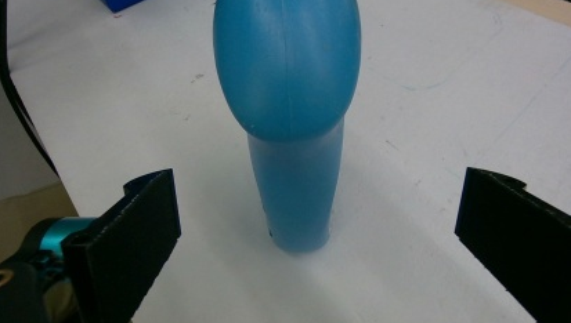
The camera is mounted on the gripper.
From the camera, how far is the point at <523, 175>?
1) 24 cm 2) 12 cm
1
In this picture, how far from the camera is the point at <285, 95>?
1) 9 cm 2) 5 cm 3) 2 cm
1
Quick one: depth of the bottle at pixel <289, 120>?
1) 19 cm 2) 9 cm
2
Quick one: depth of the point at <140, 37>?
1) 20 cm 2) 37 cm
2
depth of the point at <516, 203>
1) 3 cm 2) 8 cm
2
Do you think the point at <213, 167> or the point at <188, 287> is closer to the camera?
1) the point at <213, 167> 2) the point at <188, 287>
2
